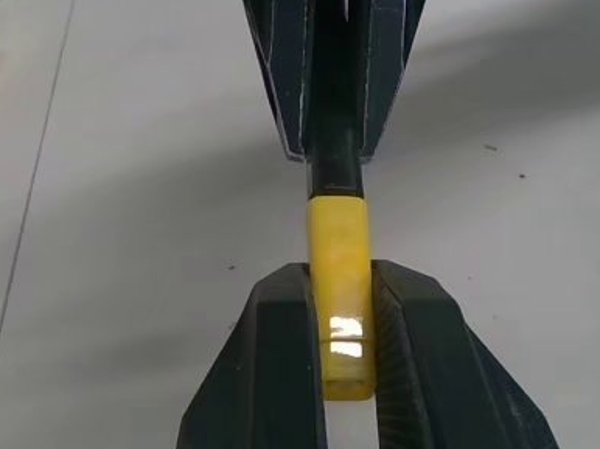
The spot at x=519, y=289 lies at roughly 20.5 centimetres from the camera.
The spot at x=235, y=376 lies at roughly 7.2 centimetres from the camera.
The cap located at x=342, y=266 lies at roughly 9.5 centimetres from the camera.
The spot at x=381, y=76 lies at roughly 11.2 centimetres from the camera.
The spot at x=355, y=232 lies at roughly 9.7 centimetres from the camera.
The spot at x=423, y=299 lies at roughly 8.1 centimetres from the camera.
